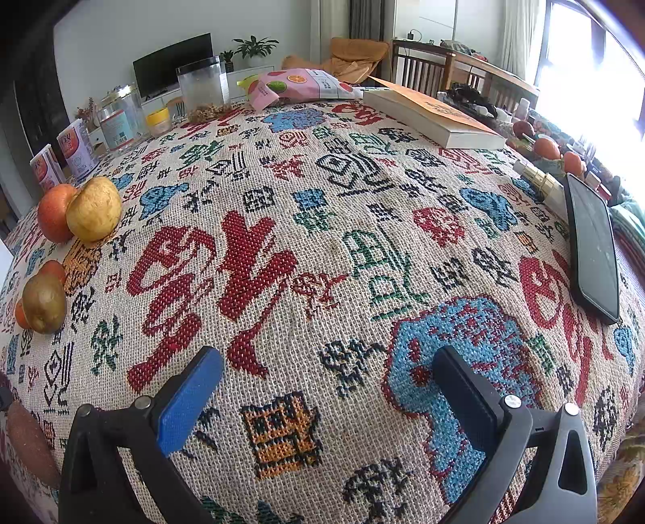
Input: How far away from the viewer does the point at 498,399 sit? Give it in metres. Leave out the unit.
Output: 0.061
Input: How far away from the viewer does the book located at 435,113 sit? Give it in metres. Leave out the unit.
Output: 0.238
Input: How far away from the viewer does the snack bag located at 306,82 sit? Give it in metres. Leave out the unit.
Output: 0.318
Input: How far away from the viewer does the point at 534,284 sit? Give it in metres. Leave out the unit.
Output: 0.134
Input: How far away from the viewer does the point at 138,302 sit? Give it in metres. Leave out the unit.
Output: 0.126
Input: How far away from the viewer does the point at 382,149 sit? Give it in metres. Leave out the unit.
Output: 0.235
